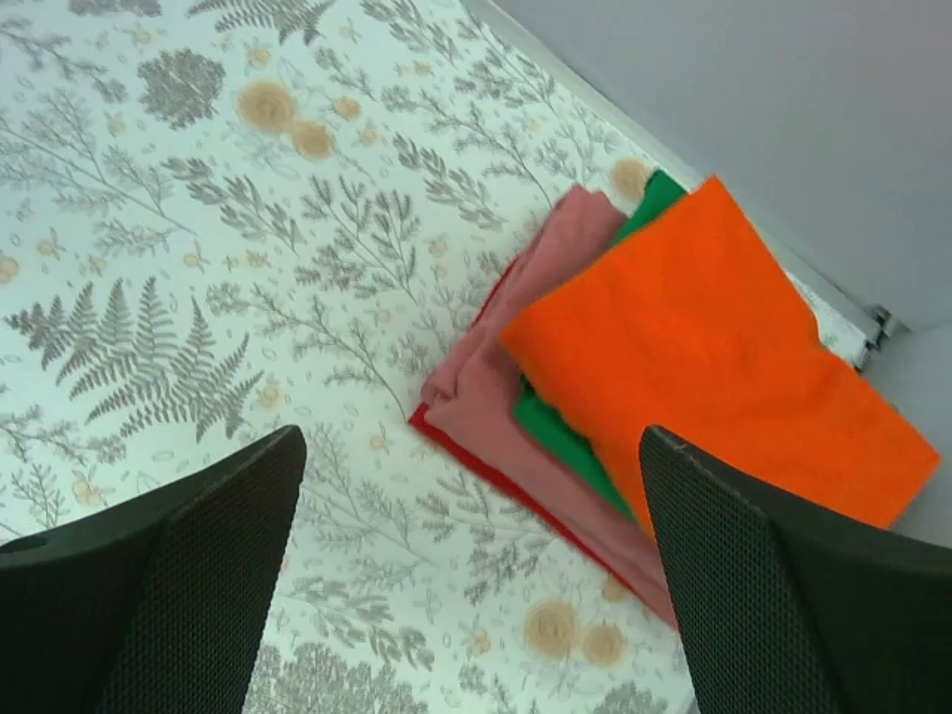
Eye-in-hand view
Prompt: Left of the end effector or right of it, where's the orange cloth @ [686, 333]? Use a full sentence.
Response: From the hand's current position, the orange cloth is to the right.

Prompt: Distance between end-effector fingertips and the fabric @ [470, 393]? Use a full sentence.
Response: From the fingertips, the distance to the fabric @ [470, 393] comes to 17.6 centimeters.

Prompt: Moving forward 6 centimeters along where it's aimed, does the hand stay short of the orange cloth?
Response: yes

